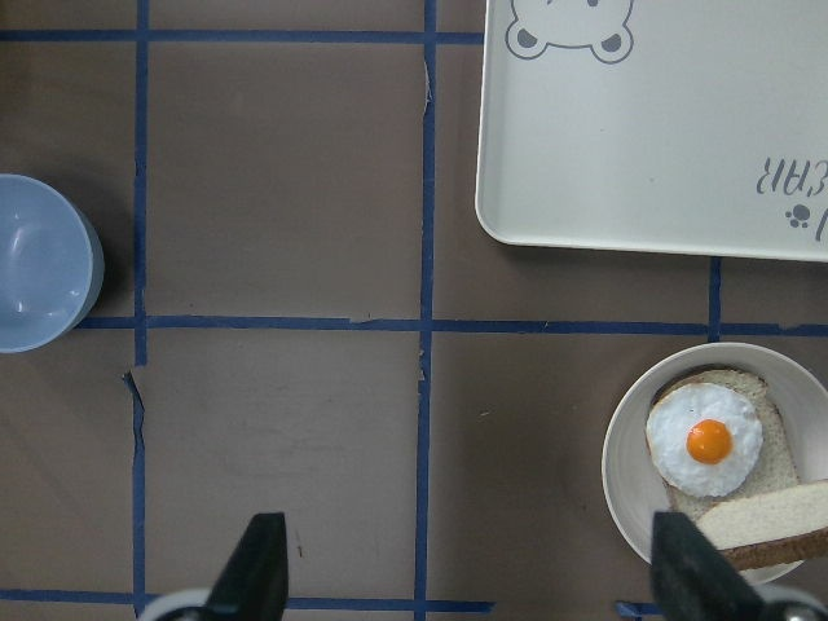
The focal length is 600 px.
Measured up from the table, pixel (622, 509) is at 2.0 centimeters.
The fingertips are 34.5 centimeters off the table.
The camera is 50.4 centimeters above the table.
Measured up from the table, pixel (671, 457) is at 2.7 centimeters.
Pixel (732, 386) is 1.7 centimeters above the table.
